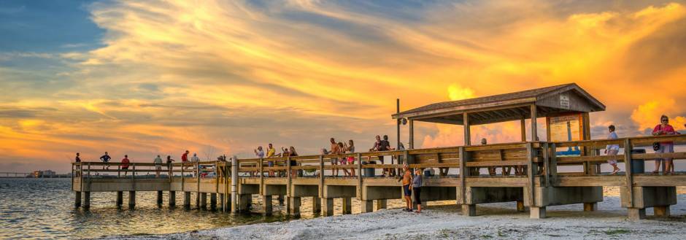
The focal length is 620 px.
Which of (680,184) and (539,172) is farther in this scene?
(539,172)

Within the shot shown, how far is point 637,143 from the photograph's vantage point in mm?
15773

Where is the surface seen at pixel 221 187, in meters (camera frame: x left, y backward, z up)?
(6.68, -33.97, -3.69)

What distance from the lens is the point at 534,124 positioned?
782 inches

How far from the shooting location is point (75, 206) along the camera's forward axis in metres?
39.4

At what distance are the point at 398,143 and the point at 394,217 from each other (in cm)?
617

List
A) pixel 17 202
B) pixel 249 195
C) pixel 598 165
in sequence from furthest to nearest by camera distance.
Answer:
pixel 17 202
pixel 249 195
pixel 598 165

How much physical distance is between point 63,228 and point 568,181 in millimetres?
21874

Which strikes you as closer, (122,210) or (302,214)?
(302,214)

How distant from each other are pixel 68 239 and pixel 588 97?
1968cm

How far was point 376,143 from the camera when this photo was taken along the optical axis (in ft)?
79.6

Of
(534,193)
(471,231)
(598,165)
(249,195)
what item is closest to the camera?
(471,231)

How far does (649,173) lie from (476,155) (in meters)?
5.06

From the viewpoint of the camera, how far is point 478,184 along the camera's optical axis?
1856cm

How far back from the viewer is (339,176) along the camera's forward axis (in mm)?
25453

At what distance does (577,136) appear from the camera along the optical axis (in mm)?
20797

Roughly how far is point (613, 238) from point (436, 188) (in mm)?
9591

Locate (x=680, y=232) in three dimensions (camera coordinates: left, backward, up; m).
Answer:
(-7.25, -13.28, -2.41)

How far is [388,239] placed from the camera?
45.9 feet

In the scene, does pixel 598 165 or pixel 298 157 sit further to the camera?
pixel 298 157

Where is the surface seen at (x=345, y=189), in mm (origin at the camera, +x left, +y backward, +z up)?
(-107, -25938, -2909)

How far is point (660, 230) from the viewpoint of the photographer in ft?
44.4

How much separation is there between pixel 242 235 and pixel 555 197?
872cm
